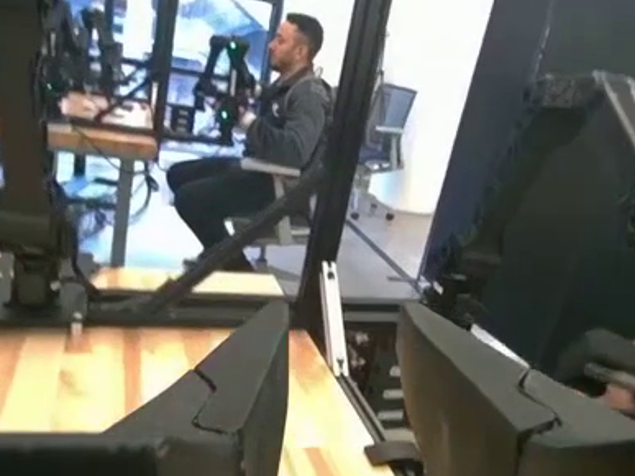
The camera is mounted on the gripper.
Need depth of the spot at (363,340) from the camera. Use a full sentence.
The spot at (363,340) sits 0.80 metres from the camera.

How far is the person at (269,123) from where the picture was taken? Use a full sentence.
The distance between the lens and the person at (269,123) is 2.19 metres.

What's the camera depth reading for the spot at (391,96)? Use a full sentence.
From the viewpoint of this photo, the spot at (391,96) is 4.18 metres away.

